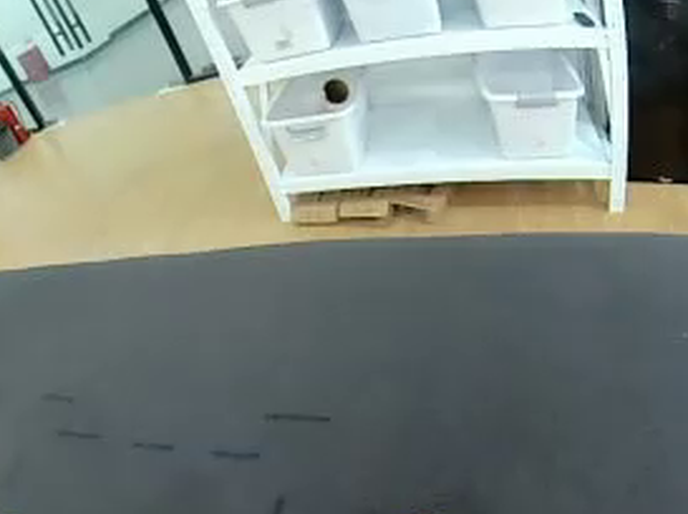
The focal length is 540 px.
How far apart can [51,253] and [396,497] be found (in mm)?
2177

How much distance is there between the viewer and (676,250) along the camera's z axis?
0.371 metres

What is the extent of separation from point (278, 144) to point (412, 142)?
0.421 m

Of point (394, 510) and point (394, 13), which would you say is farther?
point (394, 13)

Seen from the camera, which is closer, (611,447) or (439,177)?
(611,447)

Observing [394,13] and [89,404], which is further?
[394,13]

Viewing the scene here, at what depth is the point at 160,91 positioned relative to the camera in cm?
324.7

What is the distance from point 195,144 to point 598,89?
5.914 feet

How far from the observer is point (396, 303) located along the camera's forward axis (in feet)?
1.291

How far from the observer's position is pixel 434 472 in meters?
0.285

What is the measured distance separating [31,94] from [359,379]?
3.891 meters

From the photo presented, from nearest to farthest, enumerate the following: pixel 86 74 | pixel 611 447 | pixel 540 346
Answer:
pixel 611 447, pixel 540 346, pixel 86 74

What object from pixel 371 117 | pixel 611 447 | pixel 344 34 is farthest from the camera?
pixel 371 117

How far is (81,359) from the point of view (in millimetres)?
428

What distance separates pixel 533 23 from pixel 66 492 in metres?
1.385

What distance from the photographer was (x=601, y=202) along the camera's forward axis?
1522 millimetres

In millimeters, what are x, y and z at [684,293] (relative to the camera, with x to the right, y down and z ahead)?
(257, 14, 340)

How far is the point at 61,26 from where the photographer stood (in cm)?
295.3

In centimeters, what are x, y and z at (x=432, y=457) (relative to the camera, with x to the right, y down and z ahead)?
(5.5, 11.4, 29.3)

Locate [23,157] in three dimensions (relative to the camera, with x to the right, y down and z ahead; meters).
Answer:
(-2.158, -0.777, 3.187)

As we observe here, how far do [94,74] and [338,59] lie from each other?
255.2cm

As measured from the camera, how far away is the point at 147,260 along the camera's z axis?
20.49 inches

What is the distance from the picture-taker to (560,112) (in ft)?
4.433
